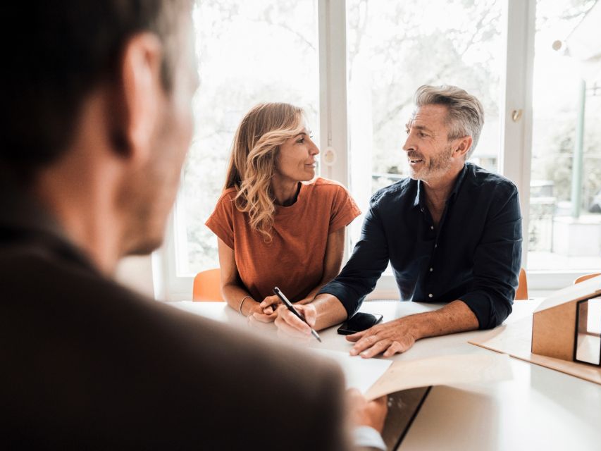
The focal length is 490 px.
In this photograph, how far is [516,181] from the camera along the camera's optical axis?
108 inches

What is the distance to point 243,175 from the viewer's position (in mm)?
1891

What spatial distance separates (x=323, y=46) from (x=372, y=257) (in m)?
1.41

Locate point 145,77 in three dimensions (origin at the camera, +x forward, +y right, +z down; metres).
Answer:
(0.25, -0.08, -0.07)

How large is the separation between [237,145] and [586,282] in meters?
1.24

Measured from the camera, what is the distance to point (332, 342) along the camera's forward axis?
128 centimetres

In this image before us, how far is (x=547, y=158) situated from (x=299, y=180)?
1667 millimetres

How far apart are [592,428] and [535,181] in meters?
2.21

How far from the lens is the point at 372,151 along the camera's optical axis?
2.79 m

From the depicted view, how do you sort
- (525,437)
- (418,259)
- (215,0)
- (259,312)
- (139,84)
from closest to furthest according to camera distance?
(139,84) → (525,437) → (259,312) → (418,259) → (215,0)

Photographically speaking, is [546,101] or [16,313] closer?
[16,313]

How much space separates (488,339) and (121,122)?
123cm

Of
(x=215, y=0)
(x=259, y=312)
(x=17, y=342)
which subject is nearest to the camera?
(x=17, y=342)

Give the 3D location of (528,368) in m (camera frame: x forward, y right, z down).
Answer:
(1.09, 0.51, 0.32)

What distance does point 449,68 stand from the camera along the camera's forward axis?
2.68 m

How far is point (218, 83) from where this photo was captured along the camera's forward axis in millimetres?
2738

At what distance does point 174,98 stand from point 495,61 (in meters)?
2.78

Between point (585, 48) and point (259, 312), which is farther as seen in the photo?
point (585, 48)

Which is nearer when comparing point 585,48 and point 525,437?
point 525,437

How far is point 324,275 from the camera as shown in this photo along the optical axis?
1885 millimetres

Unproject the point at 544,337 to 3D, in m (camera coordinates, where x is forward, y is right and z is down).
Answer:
(1.15, 0.57, 0.26)

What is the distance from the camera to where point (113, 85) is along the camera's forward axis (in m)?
0.24

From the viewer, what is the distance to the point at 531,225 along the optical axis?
2847mm
